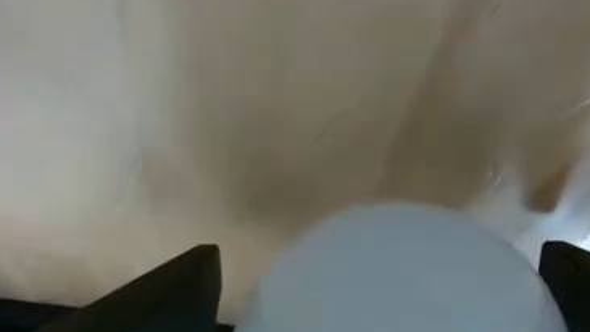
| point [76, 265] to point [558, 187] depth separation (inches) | 2 |
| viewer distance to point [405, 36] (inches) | 3 |
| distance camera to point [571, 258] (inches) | 4 |
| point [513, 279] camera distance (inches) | 3 |
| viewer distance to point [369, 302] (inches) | 3 |
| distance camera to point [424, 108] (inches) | 3 |
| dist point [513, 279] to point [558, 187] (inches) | 1 |
